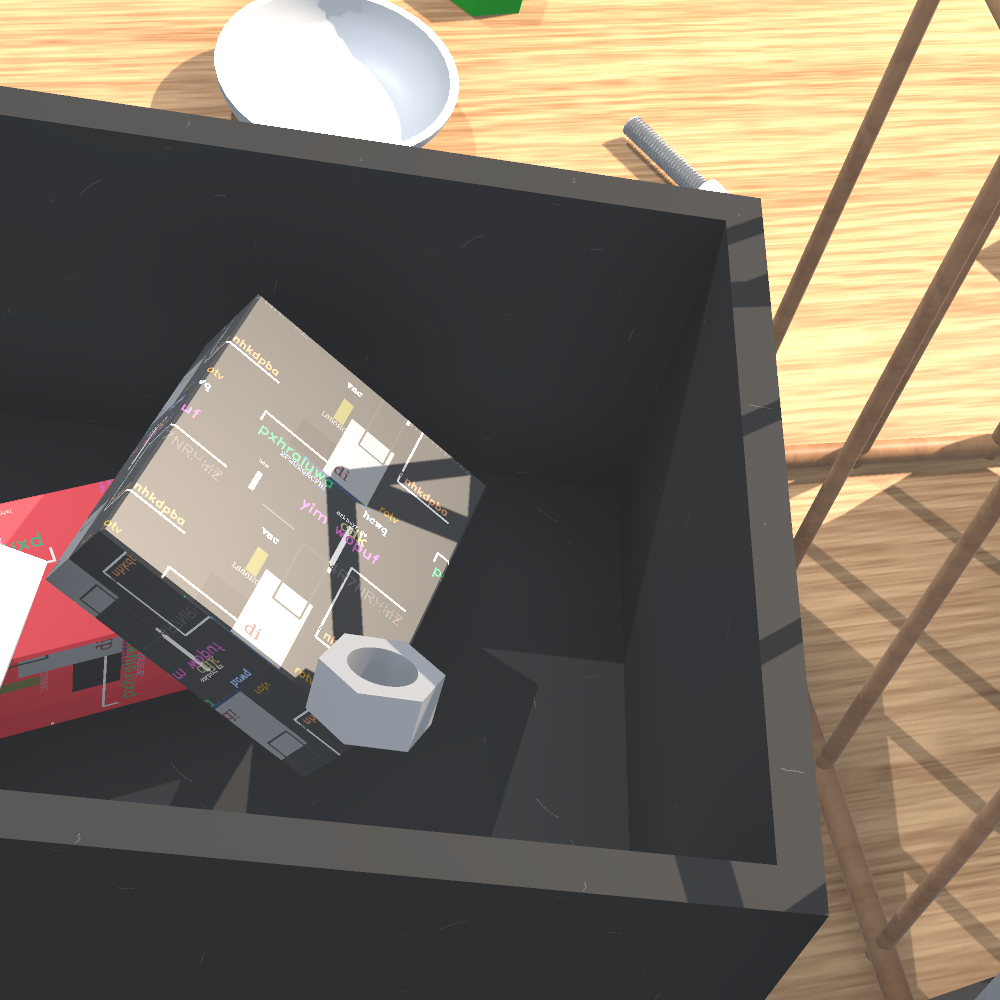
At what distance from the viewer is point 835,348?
650mm

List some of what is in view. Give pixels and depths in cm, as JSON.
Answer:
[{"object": "box", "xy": [269, 530], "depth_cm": 46.5}, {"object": "nut", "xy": [375, 692], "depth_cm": 43.1}]

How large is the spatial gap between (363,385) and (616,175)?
205 millimetres

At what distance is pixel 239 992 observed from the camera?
1.389ft

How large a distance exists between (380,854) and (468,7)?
1.363 feet

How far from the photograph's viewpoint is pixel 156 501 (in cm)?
44.8

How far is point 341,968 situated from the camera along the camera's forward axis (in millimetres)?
412

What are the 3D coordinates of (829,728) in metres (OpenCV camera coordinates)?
(0.094, 0.065, 0.560)

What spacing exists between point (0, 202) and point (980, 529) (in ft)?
0.84

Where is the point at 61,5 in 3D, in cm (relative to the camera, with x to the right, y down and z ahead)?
(-15.1, -17.0, 67.7)

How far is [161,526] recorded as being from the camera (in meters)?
0.45

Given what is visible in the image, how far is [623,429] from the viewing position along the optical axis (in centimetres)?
57.0

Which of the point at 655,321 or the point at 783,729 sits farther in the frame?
the point at 655,321

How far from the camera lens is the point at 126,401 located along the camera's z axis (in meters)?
0.56

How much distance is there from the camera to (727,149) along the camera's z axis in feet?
2.29

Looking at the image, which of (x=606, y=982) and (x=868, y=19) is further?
(x=868, y=19)

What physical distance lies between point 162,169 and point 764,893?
0.764 feet

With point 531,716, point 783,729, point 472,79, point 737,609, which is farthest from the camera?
point 472,79
